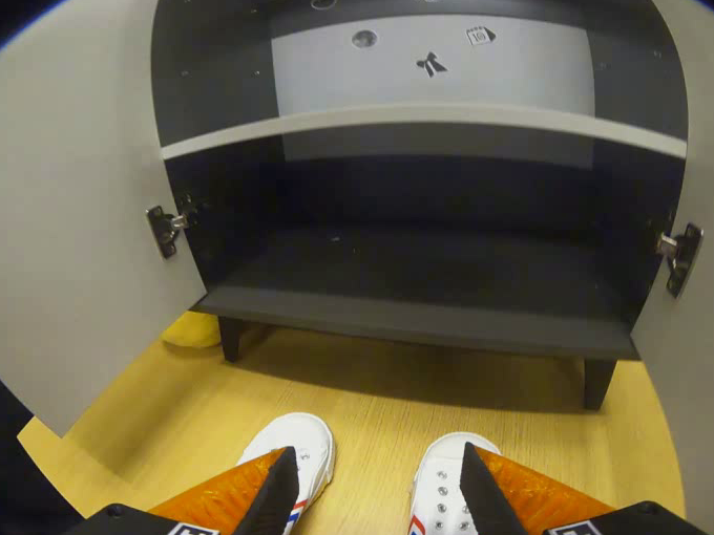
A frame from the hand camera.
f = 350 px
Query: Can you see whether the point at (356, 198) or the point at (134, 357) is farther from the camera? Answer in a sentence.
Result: I think the point at (356, 198).
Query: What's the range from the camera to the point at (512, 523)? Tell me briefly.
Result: Looks like 64 millimeters.
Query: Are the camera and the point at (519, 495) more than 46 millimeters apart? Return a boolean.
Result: True
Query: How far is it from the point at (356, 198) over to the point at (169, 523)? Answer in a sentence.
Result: They're about 475 millimeters apart.
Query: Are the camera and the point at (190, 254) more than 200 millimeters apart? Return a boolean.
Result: True
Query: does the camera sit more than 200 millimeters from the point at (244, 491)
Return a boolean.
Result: False
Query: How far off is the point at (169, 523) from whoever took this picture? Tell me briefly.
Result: 58 millimeters, roughly.
